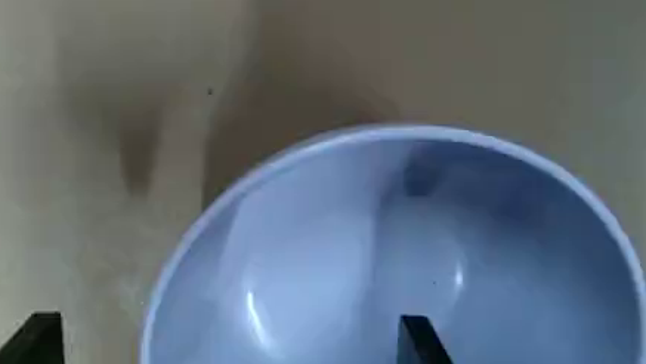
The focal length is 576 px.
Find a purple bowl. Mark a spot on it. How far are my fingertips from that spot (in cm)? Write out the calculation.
Where the fingertips would meet: at (234, 324), depth ≈ 15.6 cm
Purple bowl: at (293, 247), depth ≈ 18.9 cm
Ahead = object depth - fingertip depth = 18.9 - 15.6 = 3.3 cm
Right of the fingertips ≈ 1.8 cm
Down from the fingertips ≈ -1.5 cm
Distance = √(ahead² + right² + down²) = √(3.3² + 1.8² + (-1.5)²) = 4.0 cm
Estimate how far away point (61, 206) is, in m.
0.194
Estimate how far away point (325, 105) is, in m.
0.187
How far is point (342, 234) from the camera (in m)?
0.189
